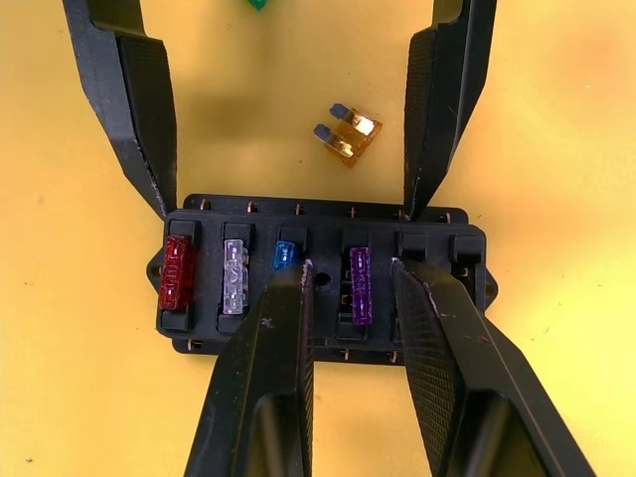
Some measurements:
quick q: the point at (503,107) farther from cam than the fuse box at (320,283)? yes
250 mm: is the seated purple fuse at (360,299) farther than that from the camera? no
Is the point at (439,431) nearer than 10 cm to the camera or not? yes
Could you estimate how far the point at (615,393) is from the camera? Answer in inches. It's 5 in away.
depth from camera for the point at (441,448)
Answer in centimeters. I'd estimate 7 cm.
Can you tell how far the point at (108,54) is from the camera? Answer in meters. Depth: 0.09 m.
